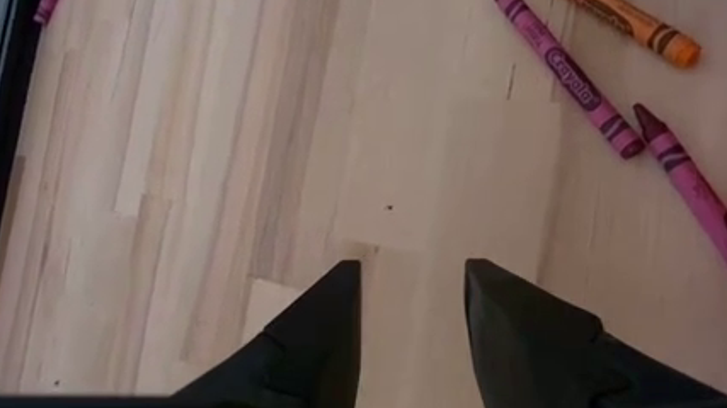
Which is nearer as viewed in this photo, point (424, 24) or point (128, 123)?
point (424, 24)

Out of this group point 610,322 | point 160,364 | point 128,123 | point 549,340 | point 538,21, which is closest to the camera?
point 549,340

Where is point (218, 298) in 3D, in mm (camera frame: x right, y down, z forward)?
(-73, 47, 280)

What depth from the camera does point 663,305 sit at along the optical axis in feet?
0.583

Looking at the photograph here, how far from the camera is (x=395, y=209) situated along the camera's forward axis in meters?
0.234

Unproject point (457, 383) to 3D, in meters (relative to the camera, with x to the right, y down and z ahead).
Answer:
(0.036, 0.068, 0.210)

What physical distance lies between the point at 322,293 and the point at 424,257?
0.140m

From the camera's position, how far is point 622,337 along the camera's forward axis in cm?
18.3

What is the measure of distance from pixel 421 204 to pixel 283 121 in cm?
8.8

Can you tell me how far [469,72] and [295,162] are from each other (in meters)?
0.093

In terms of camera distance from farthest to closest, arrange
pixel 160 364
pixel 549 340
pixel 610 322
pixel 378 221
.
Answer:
pixel 160 364 → pixel 378 221 → pixel 610 322 → pixel 549 340

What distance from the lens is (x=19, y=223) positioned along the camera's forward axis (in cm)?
38.7

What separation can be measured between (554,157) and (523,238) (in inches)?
1.27

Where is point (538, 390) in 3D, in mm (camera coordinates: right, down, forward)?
(23, 25, 73)

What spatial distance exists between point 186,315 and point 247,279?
0.045m

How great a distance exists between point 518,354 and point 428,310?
14.3 cm

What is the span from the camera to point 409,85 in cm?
23.8

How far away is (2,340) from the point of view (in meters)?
0.377

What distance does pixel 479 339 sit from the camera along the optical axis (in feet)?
0.317

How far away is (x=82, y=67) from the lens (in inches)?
14.69

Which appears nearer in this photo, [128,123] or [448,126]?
[448,126]

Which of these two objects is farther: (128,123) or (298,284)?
(128,123)

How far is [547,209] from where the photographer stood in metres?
0.201
